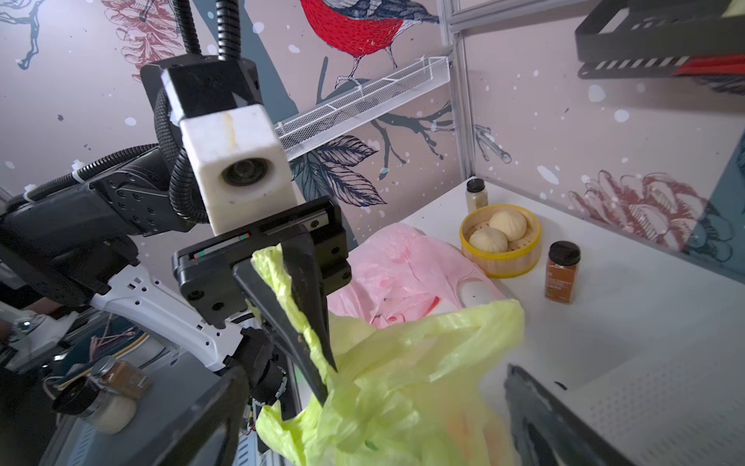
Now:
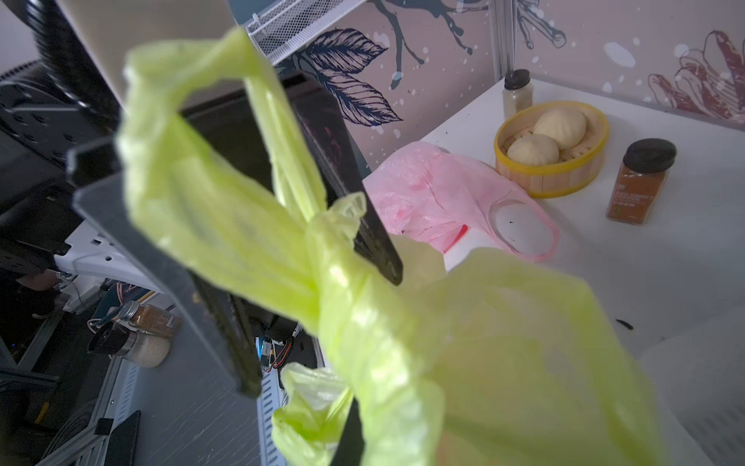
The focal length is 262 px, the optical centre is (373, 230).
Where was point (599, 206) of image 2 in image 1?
[539, 288]
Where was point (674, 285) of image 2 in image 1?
[594, 353]
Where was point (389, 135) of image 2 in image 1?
[375, 215]
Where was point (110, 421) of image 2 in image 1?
out of view
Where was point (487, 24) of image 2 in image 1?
[454, 140]
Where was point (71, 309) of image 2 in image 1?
[15, 367]
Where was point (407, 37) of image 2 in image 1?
[393, 144]
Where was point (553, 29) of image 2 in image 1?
[502, 150]
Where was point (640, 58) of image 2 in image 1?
[561, 179]
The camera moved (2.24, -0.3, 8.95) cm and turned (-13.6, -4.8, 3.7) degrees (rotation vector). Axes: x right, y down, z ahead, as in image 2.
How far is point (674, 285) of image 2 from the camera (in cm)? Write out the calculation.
Match in image 1: (594, 353)
Lens distortion: small, but non-square pixels can throw off triangulation
Depth by eye ≈ 31.3 cm
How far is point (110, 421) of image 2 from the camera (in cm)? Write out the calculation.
Match in image 1: out of view, so can't triangulate
Depth by eye ≈ 56.8 cm
